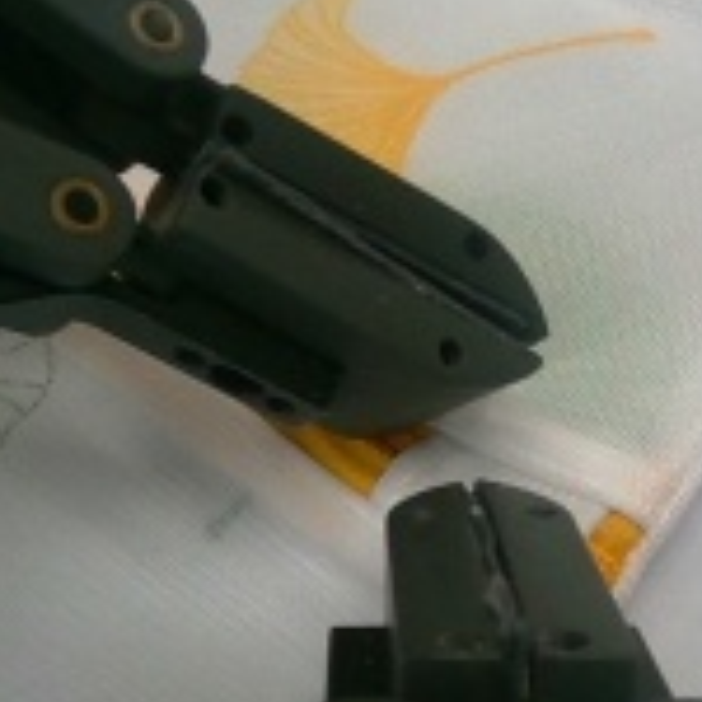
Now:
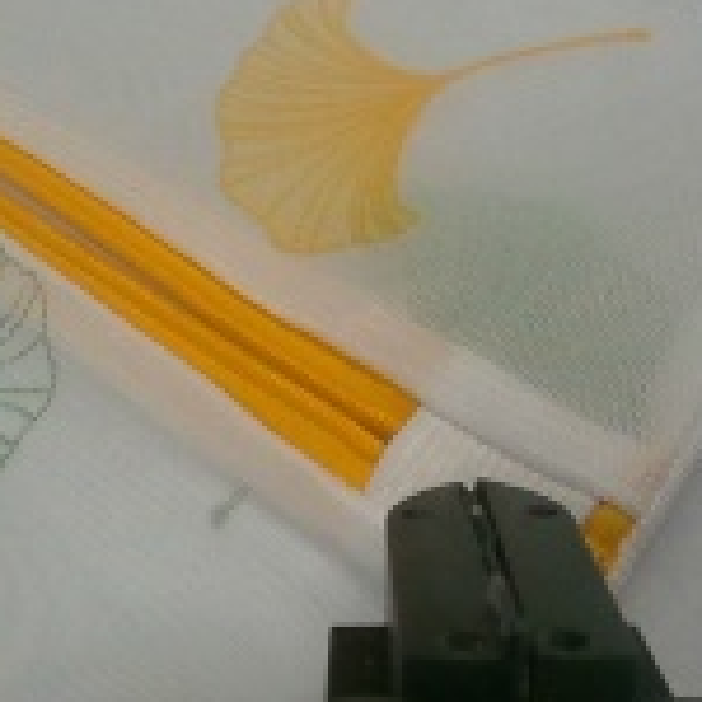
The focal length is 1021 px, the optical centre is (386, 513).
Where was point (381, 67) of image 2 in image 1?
[383, 69]
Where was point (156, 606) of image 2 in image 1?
[157, 617]
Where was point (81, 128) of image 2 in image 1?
hidden
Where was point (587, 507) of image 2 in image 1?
[595, 515]
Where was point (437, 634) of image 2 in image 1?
on the gripper
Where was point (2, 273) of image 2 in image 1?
out of view
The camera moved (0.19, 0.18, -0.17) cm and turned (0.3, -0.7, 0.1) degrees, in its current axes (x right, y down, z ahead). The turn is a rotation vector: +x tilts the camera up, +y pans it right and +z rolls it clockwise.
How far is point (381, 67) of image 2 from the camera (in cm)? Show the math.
Match in image 1: (383, 69)
Lens distortion: small
Without the rotation = (383, 69) rotated by (-0.3, 0.7, -0.1) degrees = (395, 75)
Disparity in x = 395 - 381 = 14 px
Pixels from centre = 395 - 386 = 9 px
Depth = (focal length × move right - pixels from centre × move ahead) / disparity = (1021 × 0.19 - 9 × (-0.17)) / 14 = (193.99 - (-1.53)) / 14 = 195.52 / 14 = 14.0 cm
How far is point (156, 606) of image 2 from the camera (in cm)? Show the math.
Match in image 1: (157, 617)
Lens distortion: small
Without the rotation = (157, 617) rotated by (-0.3, 0.7, -0.1) degrees = (170, 623)
Disparity in y = 623 - 606 = 17 px
Pixels from centre = 623 - 513 = 110 px
Depth = (focal length × move down - pixels from centre × move ahead) / disparity = (1021 × 0.18 - 110 × (-0.17)) / 17 = (183.78 - (-18.7)) / 17 = 202.48 / 17 = 11.9 cm
